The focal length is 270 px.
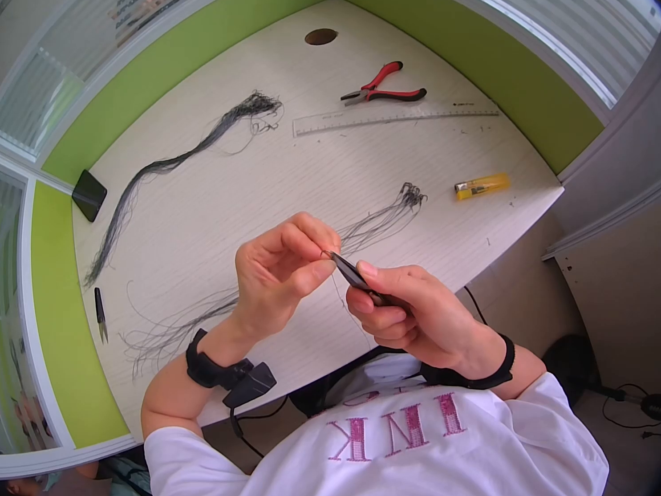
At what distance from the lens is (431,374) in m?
0.275

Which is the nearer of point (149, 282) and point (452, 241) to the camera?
point (452, 241)

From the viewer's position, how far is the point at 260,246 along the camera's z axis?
0.204 m

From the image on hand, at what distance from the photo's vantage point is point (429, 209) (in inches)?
11.99

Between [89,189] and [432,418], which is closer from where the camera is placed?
[432,418]

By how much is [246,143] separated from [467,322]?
1.171 ft

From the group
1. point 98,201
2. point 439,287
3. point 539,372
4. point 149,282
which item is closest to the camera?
point 439,287

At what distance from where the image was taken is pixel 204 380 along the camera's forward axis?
0.238 meters

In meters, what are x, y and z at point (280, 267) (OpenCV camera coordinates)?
(-0.042, 0.017, 0.225)

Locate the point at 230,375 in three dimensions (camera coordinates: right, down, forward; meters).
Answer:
(-0.104, 0.136, 0.255)

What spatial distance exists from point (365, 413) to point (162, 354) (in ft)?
0.942

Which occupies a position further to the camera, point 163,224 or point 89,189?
point 89,189

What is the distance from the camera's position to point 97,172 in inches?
16.77

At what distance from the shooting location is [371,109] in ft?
1.119

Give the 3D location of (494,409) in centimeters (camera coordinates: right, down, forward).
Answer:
(17.2, 16.7, 20.8)

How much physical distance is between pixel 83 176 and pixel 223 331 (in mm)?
571

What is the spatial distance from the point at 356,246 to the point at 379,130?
0.160 m

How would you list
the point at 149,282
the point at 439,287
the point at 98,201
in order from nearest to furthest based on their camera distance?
the point at 439,287 < the point at 149,282 < the point at 98,201

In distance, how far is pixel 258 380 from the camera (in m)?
0.253

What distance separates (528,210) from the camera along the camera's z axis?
0.932 feet

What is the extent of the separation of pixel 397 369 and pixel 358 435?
0.182m

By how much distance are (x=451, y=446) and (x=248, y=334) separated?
0.662 feet

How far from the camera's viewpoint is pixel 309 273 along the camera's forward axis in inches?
7.12
